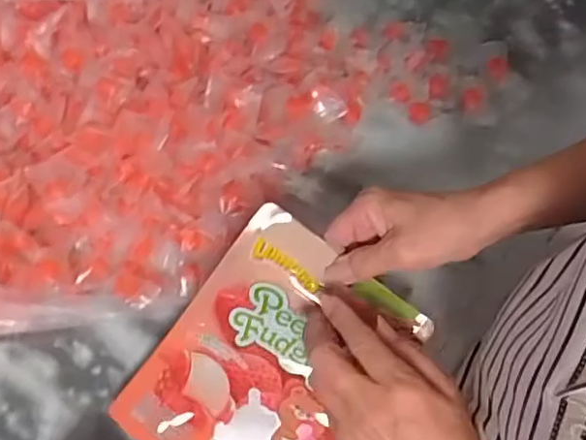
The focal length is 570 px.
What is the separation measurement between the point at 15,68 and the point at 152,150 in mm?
169

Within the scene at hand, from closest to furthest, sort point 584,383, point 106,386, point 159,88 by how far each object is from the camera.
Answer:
point 584,383, point 106,386, point 159,88

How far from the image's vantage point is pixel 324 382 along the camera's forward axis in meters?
0.354

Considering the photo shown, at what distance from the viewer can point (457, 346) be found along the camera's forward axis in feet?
1.548

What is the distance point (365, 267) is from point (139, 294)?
195 mm

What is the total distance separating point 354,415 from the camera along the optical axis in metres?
0.345

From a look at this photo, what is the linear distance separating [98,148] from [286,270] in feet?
0.737

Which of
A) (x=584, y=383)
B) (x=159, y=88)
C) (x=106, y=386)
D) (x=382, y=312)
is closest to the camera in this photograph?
(x=584, y=383)

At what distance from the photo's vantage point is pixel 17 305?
449mm

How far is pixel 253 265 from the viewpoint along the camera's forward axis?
1.353 feet

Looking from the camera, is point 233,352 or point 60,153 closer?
point 233,352

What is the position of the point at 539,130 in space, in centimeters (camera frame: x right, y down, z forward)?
(23.9, -8.7, 55.9)

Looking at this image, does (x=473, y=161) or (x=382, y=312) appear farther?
(x=473, y=161)

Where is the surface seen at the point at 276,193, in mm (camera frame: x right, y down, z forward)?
(-15, -24, 519)

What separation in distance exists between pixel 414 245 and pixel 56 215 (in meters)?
0.322

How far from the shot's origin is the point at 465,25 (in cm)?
61.5

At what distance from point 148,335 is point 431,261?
0.833 feet

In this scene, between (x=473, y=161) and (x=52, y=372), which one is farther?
(x=473, y=161)

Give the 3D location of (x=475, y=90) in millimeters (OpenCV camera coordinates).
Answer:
(180, -127, 568)

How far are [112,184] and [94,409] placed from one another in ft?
0.638

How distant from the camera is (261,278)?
0.414m

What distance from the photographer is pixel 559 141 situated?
55.6cm

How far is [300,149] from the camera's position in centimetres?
53.0
